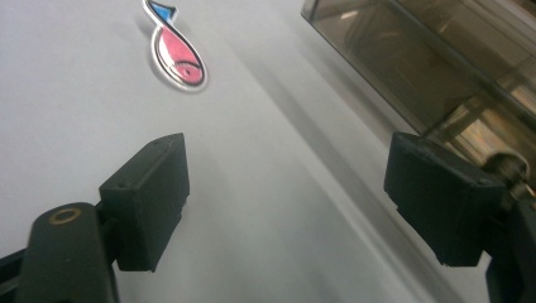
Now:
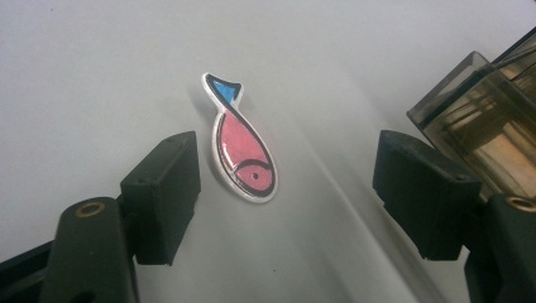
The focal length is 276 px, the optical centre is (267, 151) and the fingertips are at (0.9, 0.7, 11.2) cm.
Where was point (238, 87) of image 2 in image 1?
[173, 10]
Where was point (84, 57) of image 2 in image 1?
out of view
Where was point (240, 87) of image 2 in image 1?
[175, 10]
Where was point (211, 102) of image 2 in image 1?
[151, 20]
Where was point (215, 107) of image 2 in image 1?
[154, 23]
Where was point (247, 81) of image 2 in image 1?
[183, 10]
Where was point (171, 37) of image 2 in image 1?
out of view
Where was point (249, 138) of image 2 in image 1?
[182, 45]
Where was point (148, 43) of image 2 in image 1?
out of view
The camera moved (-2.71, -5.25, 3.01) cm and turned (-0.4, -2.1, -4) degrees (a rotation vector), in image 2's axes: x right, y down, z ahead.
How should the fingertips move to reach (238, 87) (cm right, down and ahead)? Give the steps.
Match in image 1: (173, 10)
Lens distortion: small
With the camera's turn undone = (173, 10) rotated by (0.4, 2.1, 4) degrees = (194, 3)
Parallax in y = 3 - 87 = -84 px
Pixels from centre = 3 - 151 = -148 px
Depth = (focal length · move down - pixels from centre · move ahead) / parallax = (276 · (-5.25) - (-148) · 3.01) / (-84) = (-1449 - (-445.48)) / (-84) = -1003.52 / (-84) = 11.9 cm
Right of the camera = (x - centre x) · depth / focal length = (238 - 267) · 11.9 / 276 = -1.3 cm
Down from the camera = (y - centre y) · depth / focal length = (87 - 151) · 11.9 / 276 = -2.8 cm
Offset = (right, down, depth) - fingertips = (-1.3, -2.8, 11.9) - (0.9, 0.7, 11.2) = (-2.2, -3.5, 0.7) cm
Between the fingers? no
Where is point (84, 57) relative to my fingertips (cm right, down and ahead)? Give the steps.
Match in image 1: out of view, so can't triangulate
Estimated depth ≈ 11.8 cm
Right of the camera = (x - centre x) · depth / focal length = (84 - 267) · 11.8 / 276 = -7.8 cm
Down from the camera = (y - centre y) · depth / focal length = (57 - 151) · 11.8 / 276 = -4.0 cm
Offset = (right, down, depth) - fingertips = (-7.8, -4.0, 11.8) - (0.9, 0.7, 11.2) = (-8.7, -4.7, 0.6) cm
Between the fingers? no
